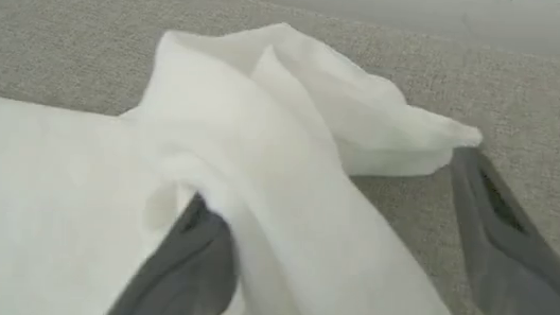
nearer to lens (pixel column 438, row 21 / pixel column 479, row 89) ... pixel column 479, row 89
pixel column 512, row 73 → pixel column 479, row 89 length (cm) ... 1.7
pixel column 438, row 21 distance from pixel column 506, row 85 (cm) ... 16.9
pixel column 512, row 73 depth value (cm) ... 20.4
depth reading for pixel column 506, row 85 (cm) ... 20.1
